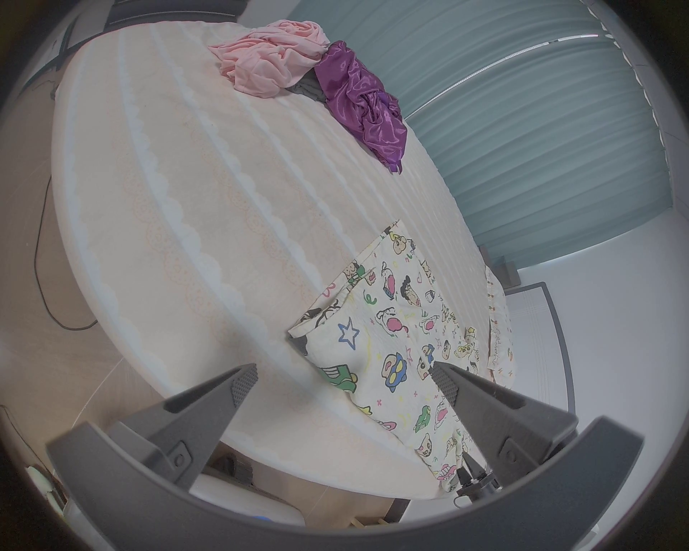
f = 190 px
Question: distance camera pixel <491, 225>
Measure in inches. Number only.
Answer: 51.3

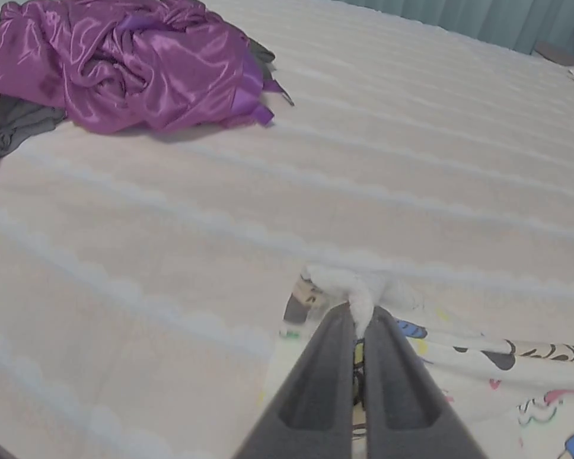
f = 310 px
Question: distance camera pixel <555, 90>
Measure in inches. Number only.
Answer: 21.8

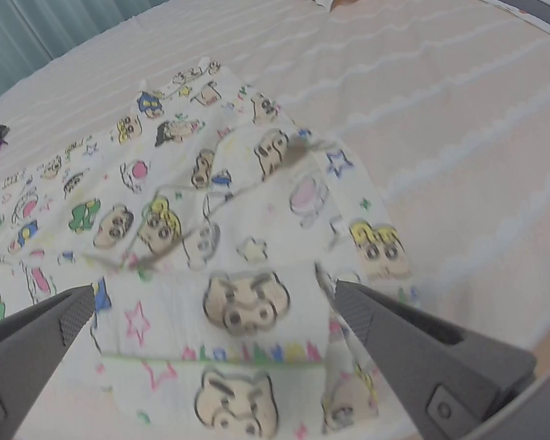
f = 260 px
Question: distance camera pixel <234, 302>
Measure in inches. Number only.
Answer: 6.0

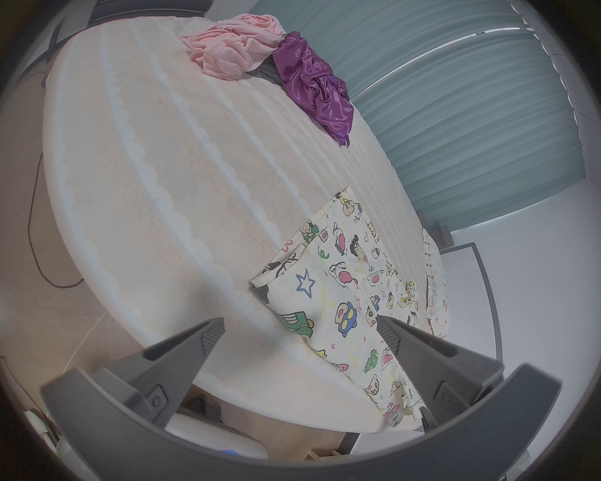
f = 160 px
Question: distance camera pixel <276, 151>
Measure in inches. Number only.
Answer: 9.0

